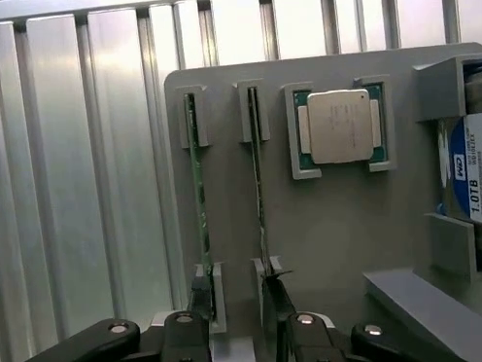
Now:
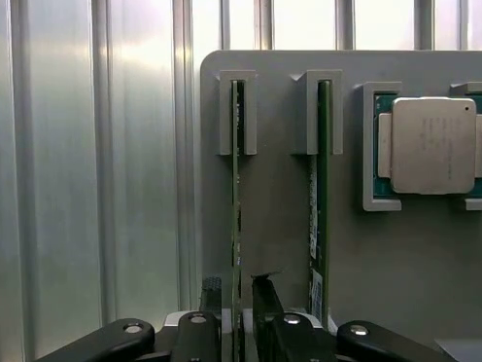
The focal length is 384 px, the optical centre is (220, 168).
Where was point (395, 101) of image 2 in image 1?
[308, 96]
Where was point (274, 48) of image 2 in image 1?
[219, 61]
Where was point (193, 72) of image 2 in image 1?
[160, 85]
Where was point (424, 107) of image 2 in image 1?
[329, 98]
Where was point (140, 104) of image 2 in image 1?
[121, 115]
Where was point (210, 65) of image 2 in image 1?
[170, 82]
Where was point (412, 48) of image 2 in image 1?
[323, 53]
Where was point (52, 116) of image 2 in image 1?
[56, 130]
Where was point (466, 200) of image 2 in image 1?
[370, 165]
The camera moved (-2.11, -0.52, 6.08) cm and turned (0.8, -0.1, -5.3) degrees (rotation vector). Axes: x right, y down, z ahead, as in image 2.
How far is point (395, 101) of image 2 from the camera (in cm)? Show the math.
In image 1: (308, 96)
Lens distortion: small
With the camera's turn undone = (308, 96) rotated by (-0.8, 0.1, 5.3) degrees = (315, 110)
Parallax in x = 315 - 395 = -80 px
Pixels from centre = 315 - 220 = 95 px
Depth = (focal length * move right - pixels from centre * move ahead) / parallax = (384 * (-2.11) - 95 * 6.08) / (-80) = (-810.24 - 577.6) / (-80) = -1387.84 / (-80) = 17.3 cm
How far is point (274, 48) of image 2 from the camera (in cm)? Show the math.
In image 1: (219, 61)
Lens distortion: small
With the camera's turn undone = (219, 61) rotated by (-0.8, 0.1, 5.3) degrees = (229, 67)
Parallax in x = 229 - 274 = -45 px
Pixels from centre = 229 - 220 = 9 px
Depth = (focal length * move right - pixels from centre * move ahead) / parallax = (384 * (-2.11) - 9 * 6.08) / (-45) = (-810.24 - 54.72) / (-45) = -864.96 / (-45) = 19.2 cm
